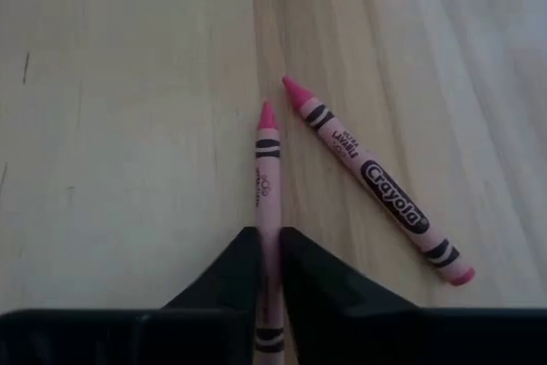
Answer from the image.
I'd like the real length of the red-pink crayon at pixel (442, 254), please.
[A] 0.423m
[B] 0.252m
[C] 0.090m
[D] 0.150m
[C]
